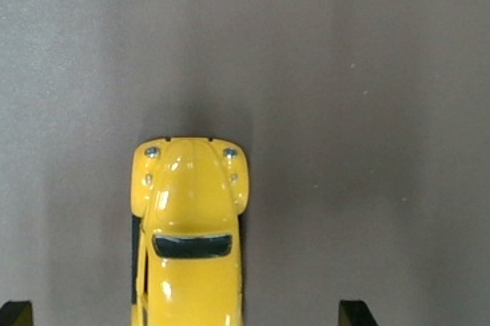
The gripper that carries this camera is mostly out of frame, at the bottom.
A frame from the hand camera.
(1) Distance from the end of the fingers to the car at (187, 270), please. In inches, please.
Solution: My estimate: 1.1 inches.
